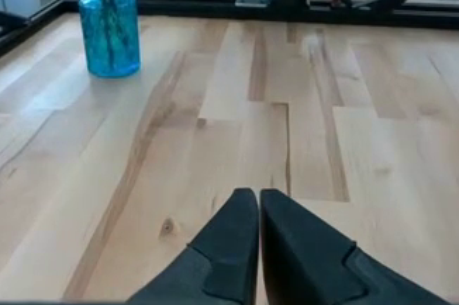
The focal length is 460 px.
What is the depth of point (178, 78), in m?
0.522
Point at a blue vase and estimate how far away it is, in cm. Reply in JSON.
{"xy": [109, 17], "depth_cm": 50.0}
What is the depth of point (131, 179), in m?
0.357
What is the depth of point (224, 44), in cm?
62.0
